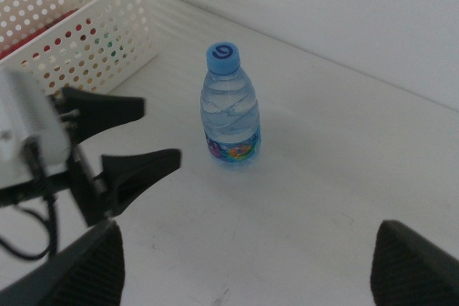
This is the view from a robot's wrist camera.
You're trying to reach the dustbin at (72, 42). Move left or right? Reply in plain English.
To reach the dustbin at (72, 42), the hand has to go left.

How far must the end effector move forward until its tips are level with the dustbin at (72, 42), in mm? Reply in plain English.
Only counting the approach direction, the dustbin at (72, 42) is forward of the fingertip plane by 405 mm.

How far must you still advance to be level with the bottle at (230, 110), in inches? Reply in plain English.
The along-axis distance from the fingertips to the bottle at (230, 110) works out to 11.9 in.

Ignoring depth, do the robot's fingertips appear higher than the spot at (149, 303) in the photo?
Yes.

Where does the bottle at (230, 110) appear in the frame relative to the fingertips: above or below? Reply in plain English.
In the frame, the bottle at (230, 110) is above the fingertips.

